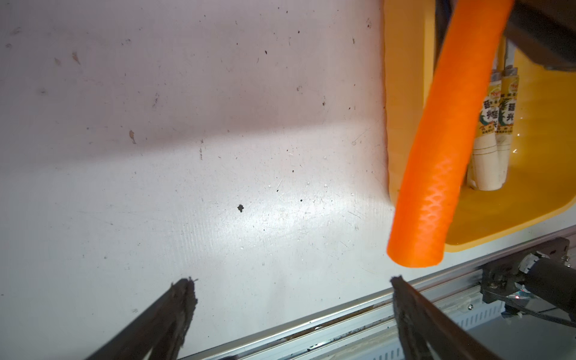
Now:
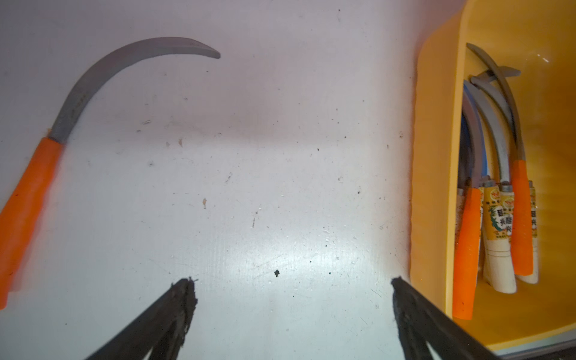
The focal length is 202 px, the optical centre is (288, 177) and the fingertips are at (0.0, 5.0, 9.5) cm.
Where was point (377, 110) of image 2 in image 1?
out of view
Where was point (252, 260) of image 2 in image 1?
[208, 197]
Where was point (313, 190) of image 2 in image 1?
[267, 106]
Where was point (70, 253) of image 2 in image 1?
out of view
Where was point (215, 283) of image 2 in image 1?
[170, 228]
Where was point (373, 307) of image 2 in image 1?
[353, 229]
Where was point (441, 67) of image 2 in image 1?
out of view
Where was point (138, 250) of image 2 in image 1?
[63, 203]
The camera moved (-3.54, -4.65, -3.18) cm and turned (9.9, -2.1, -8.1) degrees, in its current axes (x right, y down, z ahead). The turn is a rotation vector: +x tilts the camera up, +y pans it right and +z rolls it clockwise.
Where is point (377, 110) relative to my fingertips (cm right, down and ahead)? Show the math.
In image 1: out of view, so can't triangulate
Depth: about 24.5 cm
Right of the camera: about 10.8 cm
Down from the camera: about -7.6 cm
From the fingertips = (right, down, depth) - fingertips = (10.8, -7.6, 24.5) - (0.0, 5.0, 9.5) = (10.8, -12.6, 15.0) cm
Between the fingers? no
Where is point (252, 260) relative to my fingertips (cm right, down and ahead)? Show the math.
In image 1: (208, 197)
Lens distortion: small
With the camera's turn undone = (208, 197) rotated by (-9.9, 2.1, 8.1) degrees = (210, 221)
Parallax in x = 210 - 252 = -42 px
Pixels from centre = 210 - 288 = -78 px
Depth = (focal length * move right - pixels from centre * move ahead) / parallax = (202 * (-3.54) - (-78) * (-3.18)) / (-42) = (-715.08 - 248.04) / (-42) = -963.12 / (-42) = 22.9 cm
Right of the camera: about -4.1 cm
Down from the camera: about 8.8 cm
From the fingertips = (right, down, depth) - fingertips = (-4.1, 8.8, 22.9) - (0.0, 5.0, 9.5) = (-4.1, 3.8, 13.4) cm
Between the fingers? no
